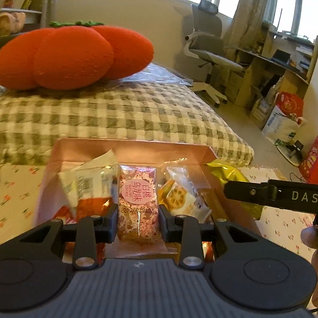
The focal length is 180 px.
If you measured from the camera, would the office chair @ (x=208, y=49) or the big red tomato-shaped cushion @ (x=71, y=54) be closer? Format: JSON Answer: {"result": "big red tomato-shaped cushion"}
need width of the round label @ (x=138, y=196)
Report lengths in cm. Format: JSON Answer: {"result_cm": 2.7}
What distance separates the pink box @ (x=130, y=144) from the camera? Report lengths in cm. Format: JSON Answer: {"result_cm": 27.8}
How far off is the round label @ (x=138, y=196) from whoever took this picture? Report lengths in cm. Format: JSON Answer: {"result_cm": 14.3}
